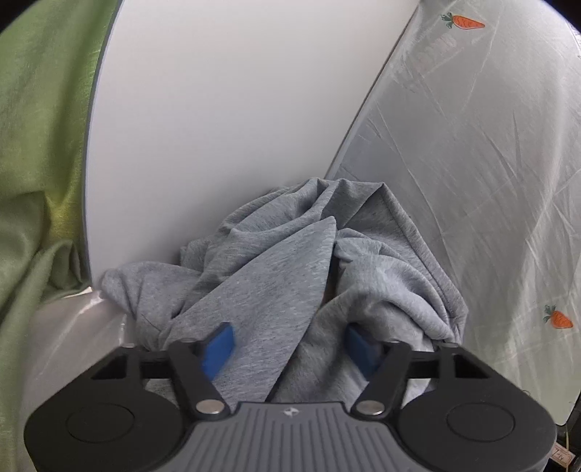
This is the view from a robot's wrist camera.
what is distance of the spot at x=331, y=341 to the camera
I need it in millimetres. 130 mm
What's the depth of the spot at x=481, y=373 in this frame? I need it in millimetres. 68 mm
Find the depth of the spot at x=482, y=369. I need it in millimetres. 69 mm
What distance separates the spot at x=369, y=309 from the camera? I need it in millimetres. 124 mm
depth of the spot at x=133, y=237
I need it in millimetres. 237 mm
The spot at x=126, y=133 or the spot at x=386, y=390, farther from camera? the spot at x=126, y=133
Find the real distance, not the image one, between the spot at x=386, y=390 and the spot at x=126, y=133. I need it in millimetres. 229 mm
